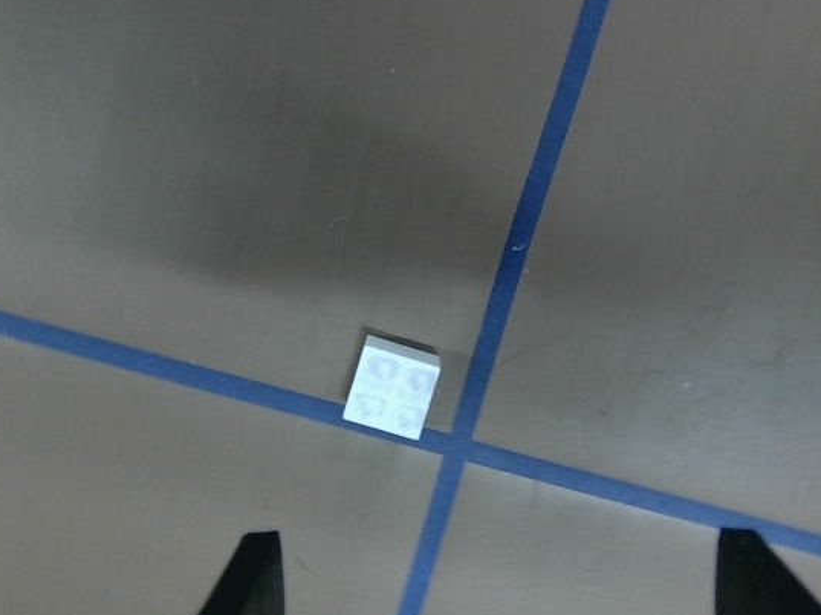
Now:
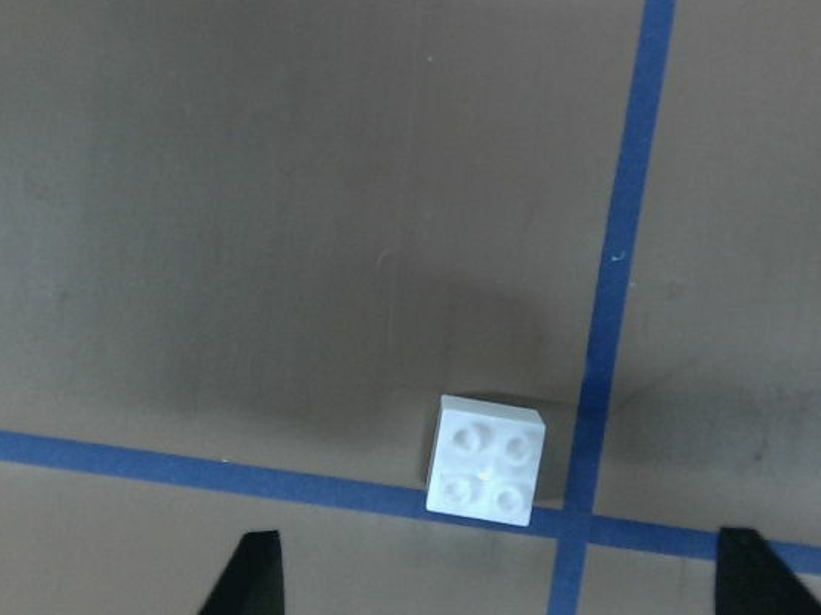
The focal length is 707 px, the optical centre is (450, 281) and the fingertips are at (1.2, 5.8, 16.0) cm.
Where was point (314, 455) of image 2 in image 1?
[263, 367]
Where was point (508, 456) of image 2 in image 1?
[408, 386]
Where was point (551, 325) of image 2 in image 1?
[458, 292]
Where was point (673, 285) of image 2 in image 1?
[557, 276]
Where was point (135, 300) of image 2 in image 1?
[136, 228]
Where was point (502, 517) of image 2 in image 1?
[398, 431]
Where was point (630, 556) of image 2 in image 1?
[497, 474]
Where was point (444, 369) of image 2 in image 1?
[371, 314]
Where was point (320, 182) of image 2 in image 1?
[292, 156]
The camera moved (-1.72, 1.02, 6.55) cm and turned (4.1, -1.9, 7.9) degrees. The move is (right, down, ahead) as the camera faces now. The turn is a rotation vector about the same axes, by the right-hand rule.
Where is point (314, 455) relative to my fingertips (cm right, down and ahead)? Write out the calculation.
Same point in image 1: (263, 367)
Lens distortion: small
Corrected for the turn = (263, 367) rotated by (-4.1, 1.9, -7.9) degrees = (303, 441)
Disparity in y = 441 - 455 = -14 px
Pixels from centre = 441 - 281 = 160 px
Depth = (focal length · move down - pixels from centre · move ahead) / disparity = (707 · 1.02 - 160 · 6.55) / (-14) = (721.14 - 1048) / (-14) = -326.86 / (-14) = 23.3 cm
Right of the camera = (x - centre x) · depth / focal length = (314 - 450) · 23.3 / 707 = -4.5 cm
Down from the camera = (y - centre y) · depth / focal length = (455 - 281) · 23.3 / 707 = 5.7 cm
From the fingertips = (right, down, depth) - fingertips = (-4.5, 5.7, 23.3) - (1.2, 5.8, 16.0) = (-5.7, -0.1, 7.3) cm
Between the fingers? no
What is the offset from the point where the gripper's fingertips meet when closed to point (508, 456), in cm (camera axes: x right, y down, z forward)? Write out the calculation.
Same point in image 1: (408, 386)
Lens distortion: small
Corrected for the turn = (408, 386) rotated by (-4.1, 1.9, -7.9) degrees = (450, 441)
Disparity in x = 450 - 508 = -58 px
Pixels from centre = 450 - 450 = 0 px
Depth = (focal length · move right - pixels from centre · move ahead) / disparity = (707 · (-1.72) - 0 · 6.55) / (-58) = (-1216.04 - 0) / (-58) = -1216.04 / (-58) = 21.0 cm
Right of the camera = (x - centre x) · depth / focal length = (508 - 450) · 21.0 / 707 = 1.7 cm
Down from the camera = (y - centre y) · depth / focal length = (456 - 281) · 21.0 / 707 = 5.2 cm
From the fingertips = (right, down, depth) - fingertips = (1.7, 5.2, 21.0) - (1.2, 5.8, 16.0) = (0.5, -0.6, 5.0) cm
Between the fingers? no
